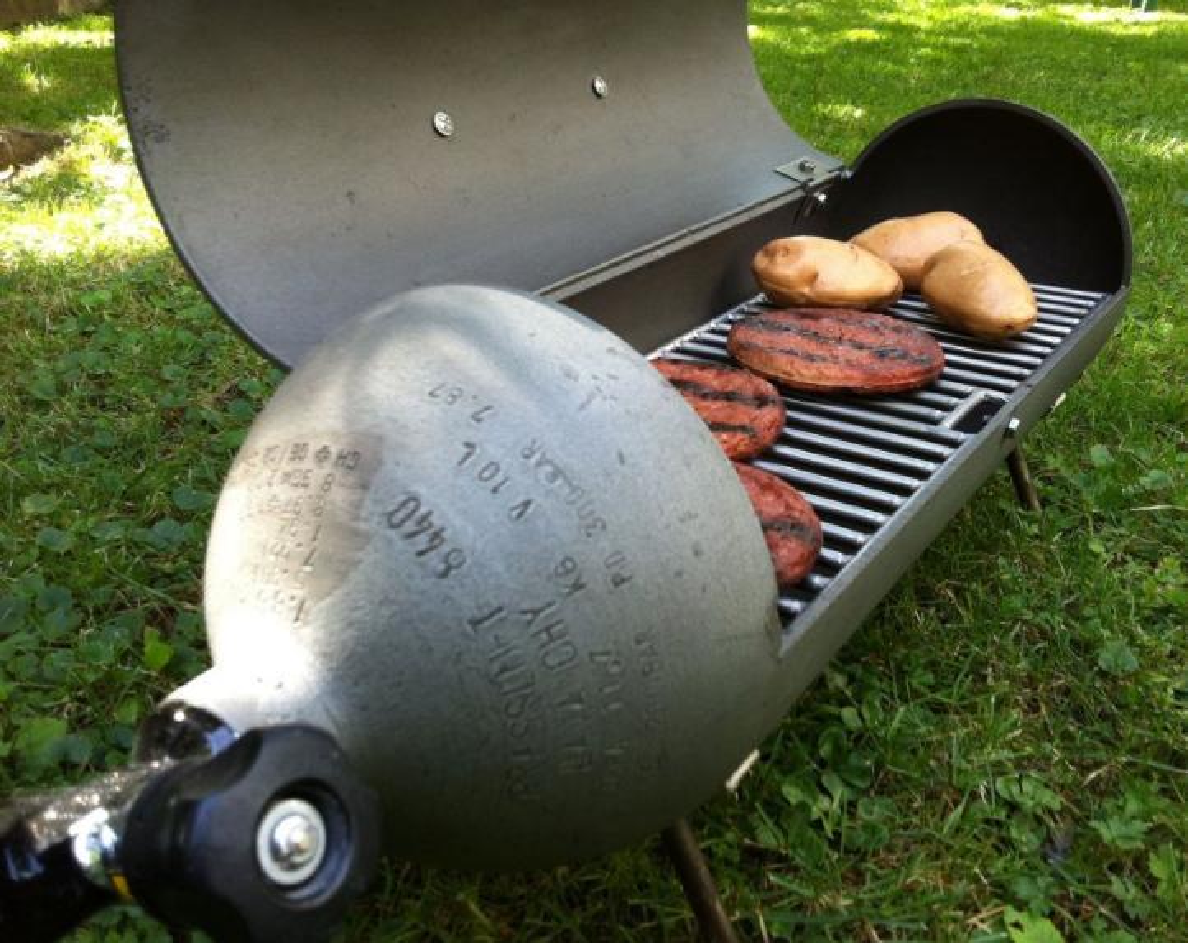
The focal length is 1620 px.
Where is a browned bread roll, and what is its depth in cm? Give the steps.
Position in the image: (825, 274)
Edges: (752, 264), (902, 285)
Span in pixels = √((902 - 752)² + (285 - 264)²) = 151 px
Physical span ≈ 7.9 cm
Depth = focal length · physical span / span in pixels = 1620 · 7.9 / 151 = 84.8 cm
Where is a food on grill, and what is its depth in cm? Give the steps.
Position in the image: (836, 351)
Edges: (728, 339), (943, 361)
Span in pixels = √((943 - 728)² + (361 - 339)²) = 216 px
Physical span ≈ 10.5 cm
Depth = focal length · physical span / span in pixels = 1620 · 10.5 / 216 = 78.8 cm
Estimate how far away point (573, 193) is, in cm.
83.9
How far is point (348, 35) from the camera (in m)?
0.719
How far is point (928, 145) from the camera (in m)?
0.957
